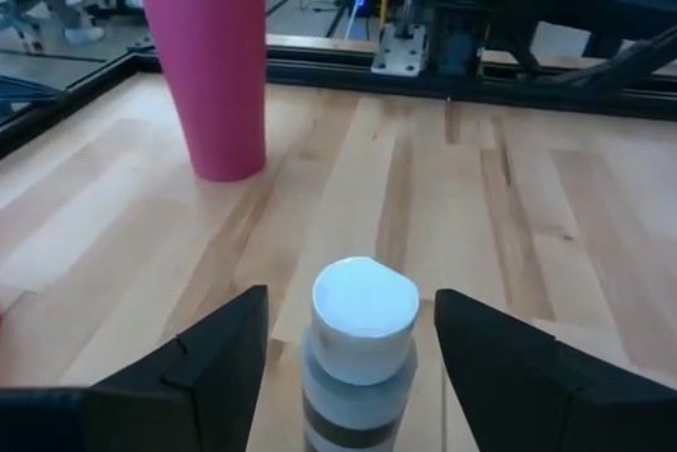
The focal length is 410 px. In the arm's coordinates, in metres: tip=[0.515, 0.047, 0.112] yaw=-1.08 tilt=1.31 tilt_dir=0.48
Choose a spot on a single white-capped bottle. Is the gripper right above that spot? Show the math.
Single white-capped bottle: at (364, 349)
Spot straight below the gripper: (353, 304)
Gap right in the image ≈ 0.002 m
Gap up in the image ≈ -0.016 m
Image right, in the arm's axes = (cos(yaw), sin(yaw)) = (cos(-1.08), sin(-1.08)) = (0.471, -0.882)
Image up, in the arm's axes = (-sin(yaw), cos(yaw)) = (0.882, 0.471)
Move = gap right * image right + gap up * image up = 0.002 * (0.471, -0.882) + (-0.016) * (0.882, 0.471) = (-0.013, -0.009) m
Goal = tip + move = (0.515, 0.047) + (-0.013, -0.009) = (0.502, 0.038) m
Length of the move = sqrt((-0.013)^2 + (-0.009)^2) = 0.016 m
Lined up (within 0.02 m)? 0.016 < 0.02, so yes
